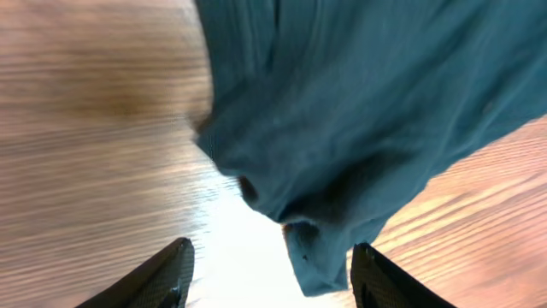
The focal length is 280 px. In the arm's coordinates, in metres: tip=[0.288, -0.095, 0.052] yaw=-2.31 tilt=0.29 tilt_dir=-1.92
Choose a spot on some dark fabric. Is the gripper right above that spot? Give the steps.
Dark fabric: pixel (369, 88)
Where the gripper would land: (241, 177)
Gap right in the image ≈ 0.074 m
Gap up in the image ≈ 0.046 m
Image right, in the arm's axes = (cos(yaw), sin(yaw)) = (cos(-2.31), sin(-2.31)) = (-0.674, -0.739)
Image up, in the arm's axes = (-sin(yaw), cos(yaw)) = (0.739, -0.674)
Move = gap right × image right + gap up × image up = 0.074 × (-0.674, -0.739) + 0.046 × (0.739, -0.674) = (-0.016, -0.086) m
New position = tip + move = (0.288, -0.095) + (-0.016, -0.086) = (0.272, -0.181) m
Distance to move = √((-0.016)² + (-0.086)²) = 0.087 m
Lined up (within 0.02 m)? 0.087 ≥ 0.02, so no
